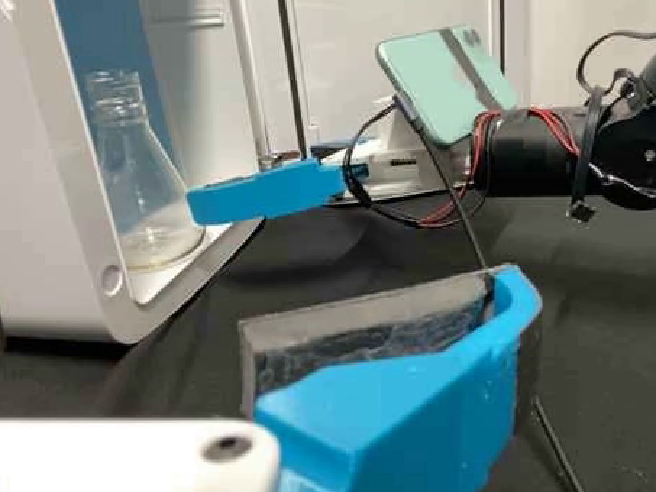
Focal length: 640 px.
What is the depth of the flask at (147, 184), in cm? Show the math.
Actual span ~ 14.7 cm
Edge pixels: (119, 70), (167, 263)
Apparent span = sqrt((167 - 119)**2 + (263 - 70)**2) = 199 px
Distance = focal length * actual span / apparent span = 640 * 14.7 / 199 = 47.3 cm
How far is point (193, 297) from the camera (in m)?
0.501
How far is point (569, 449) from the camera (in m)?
0.334
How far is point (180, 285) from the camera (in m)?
0.489
